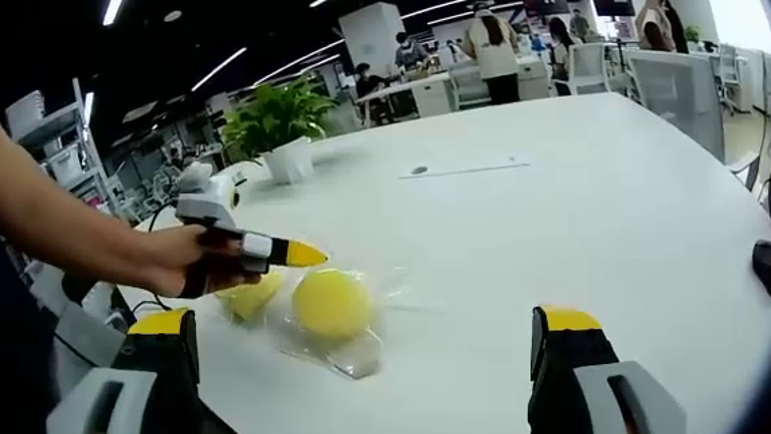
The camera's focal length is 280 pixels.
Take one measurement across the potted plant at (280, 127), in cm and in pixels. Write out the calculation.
Physical size ≈ 27.5 cm
Opposite edges: (258, 156), (312, 89)
Apparent size = sqrt((312 - 258)^2 + (156 - 89)^2) = 86 px
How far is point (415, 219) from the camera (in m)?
0.459
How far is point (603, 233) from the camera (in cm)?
25.6
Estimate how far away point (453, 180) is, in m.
0.540
